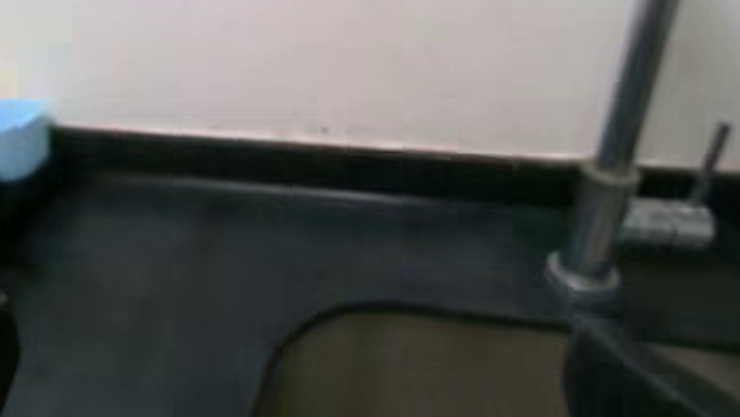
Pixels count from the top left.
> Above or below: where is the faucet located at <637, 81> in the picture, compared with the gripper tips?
In the picture, the faucet located at <637, 81> is above the gripper tips.
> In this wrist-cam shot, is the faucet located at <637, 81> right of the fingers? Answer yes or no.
Yes
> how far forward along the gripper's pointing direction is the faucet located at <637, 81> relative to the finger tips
10.5 inches from the fingertips.
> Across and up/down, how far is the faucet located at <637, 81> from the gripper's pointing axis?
It's 8.5 inches right and 2.4 inches down in the gripper's frame.
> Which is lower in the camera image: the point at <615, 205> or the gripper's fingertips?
In the camera image, the gripper's fingertips appear lower than the point at <615, 205>.
